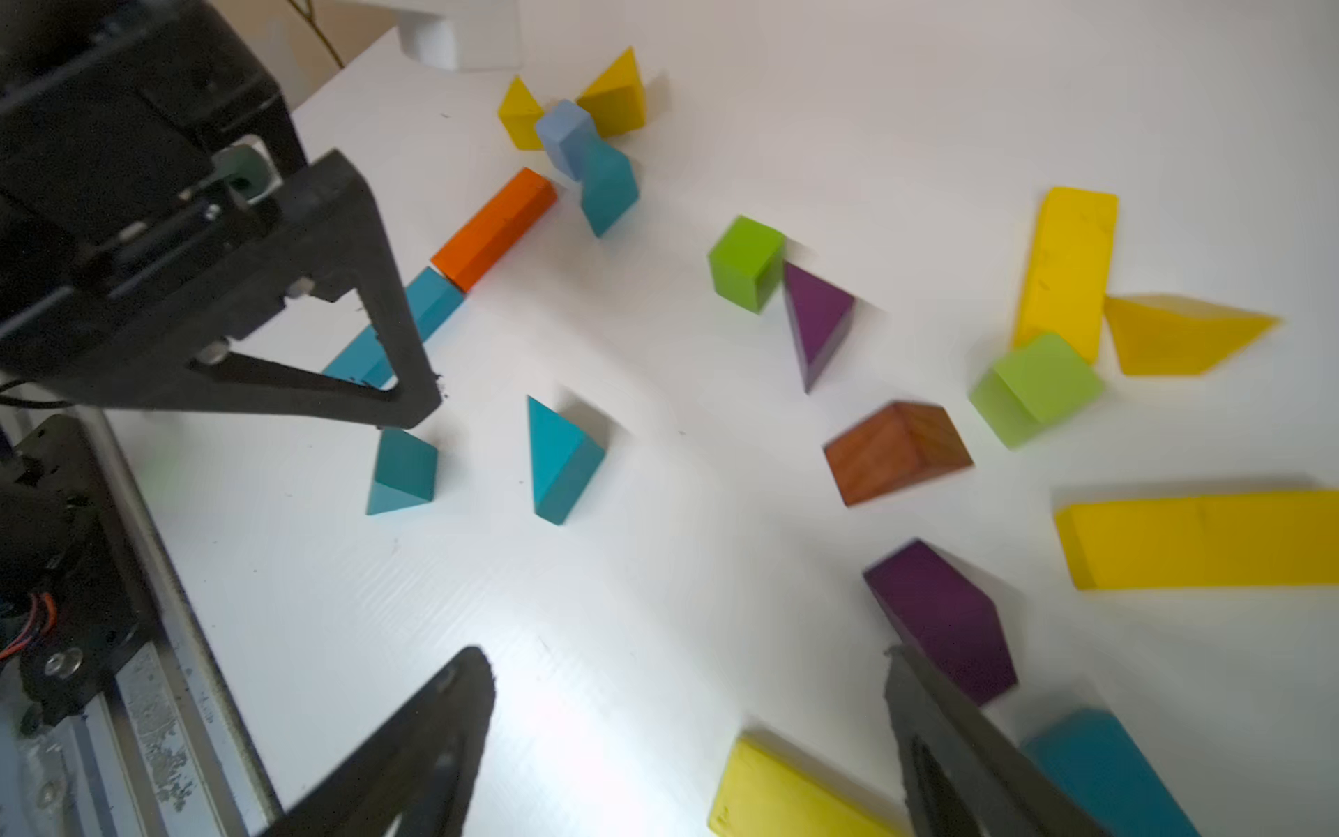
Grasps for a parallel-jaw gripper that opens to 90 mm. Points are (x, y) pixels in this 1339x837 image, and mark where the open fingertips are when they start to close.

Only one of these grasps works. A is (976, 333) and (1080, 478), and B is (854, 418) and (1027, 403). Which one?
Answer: A

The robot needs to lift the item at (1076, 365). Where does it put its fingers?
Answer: [[961, 338], [1094, 476]]

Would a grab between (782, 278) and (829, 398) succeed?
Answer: No

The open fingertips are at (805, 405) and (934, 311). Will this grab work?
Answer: No

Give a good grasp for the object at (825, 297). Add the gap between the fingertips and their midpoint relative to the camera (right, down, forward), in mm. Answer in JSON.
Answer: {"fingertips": [[766, 336], [872, 340]], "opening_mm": 52, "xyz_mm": [71, -34, 242]}

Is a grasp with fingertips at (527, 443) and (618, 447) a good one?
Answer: Yes

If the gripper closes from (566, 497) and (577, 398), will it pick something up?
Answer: No

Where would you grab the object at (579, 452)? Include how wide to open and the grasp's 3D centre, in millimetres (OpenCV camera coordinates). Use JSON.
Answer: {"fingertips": [[527, 471], [621, 448]], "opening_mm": 51, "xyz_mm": [-55, 24, 242]}

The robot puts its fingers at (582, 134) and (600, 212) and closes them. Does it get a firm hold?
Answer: No

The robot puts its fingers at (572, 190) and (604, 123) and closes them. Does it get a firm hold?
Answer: No

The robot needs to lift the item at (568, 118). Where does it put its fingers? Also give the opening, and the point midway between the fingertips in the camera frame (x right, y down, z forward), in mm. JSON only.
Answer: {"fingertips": [[540, 198], [640, 144]], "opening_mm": 78, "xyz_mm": [-62, -155, 325]}

